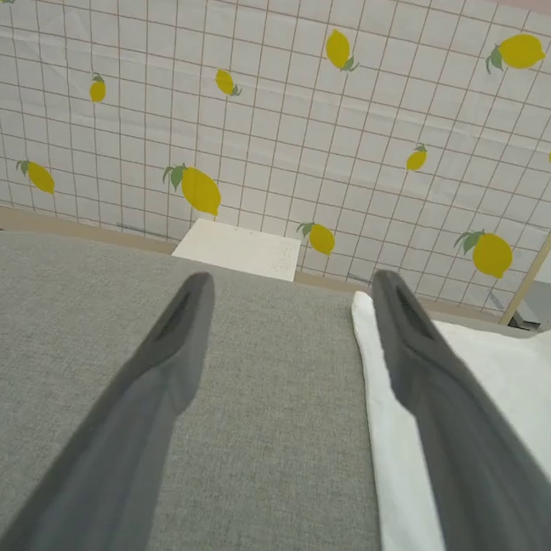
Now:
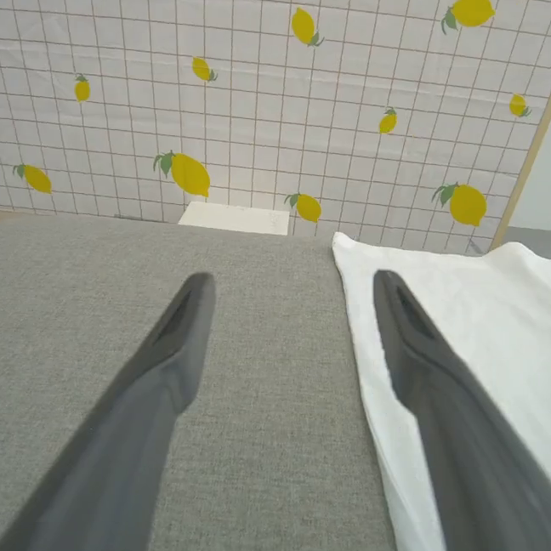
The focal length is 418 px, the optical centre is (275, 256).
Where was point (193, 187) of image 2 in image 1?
[202, 204]
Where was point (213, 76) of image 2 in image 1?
[237, 91]
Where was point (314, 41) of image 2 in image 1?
[347, 65]
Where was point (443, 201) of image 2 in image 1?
[466, 248]
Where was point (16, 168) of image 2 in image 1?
[20, 164]
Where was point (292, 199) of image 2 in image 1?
[305, 228]
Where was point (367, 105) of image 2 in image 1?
[397, 138]
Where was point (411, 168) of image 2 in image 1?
[435, 210]
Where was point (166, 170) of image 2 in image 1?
[175, 183]
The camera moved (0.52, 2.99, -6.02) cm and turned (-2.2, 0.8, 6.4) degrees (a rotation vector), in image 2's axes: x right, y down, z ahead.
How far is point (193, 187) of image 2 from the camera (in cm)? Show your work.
Match in image 1: (202, 204)
Lens distortion: small
With the camera's turn undone = (202, 204) rotated by (2.2, -0.8, -6.4) degrees = (189, 196)
Shift in y = 196 - 187 = 9 px, too small to triangulate
Depth ≈ 93.1 cm
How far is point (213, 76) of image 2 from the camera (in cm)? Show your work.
Match in image 1: (237, 91)
Lens distortion: small
With the camera's turn undone = (237, 91) rotated by (2.2, -0.8, -6.4) degrees = (211, 78)
Shift in x = 211 - 213 = -2 px, too small to triangulate
Depth ≈ 80.1 cm
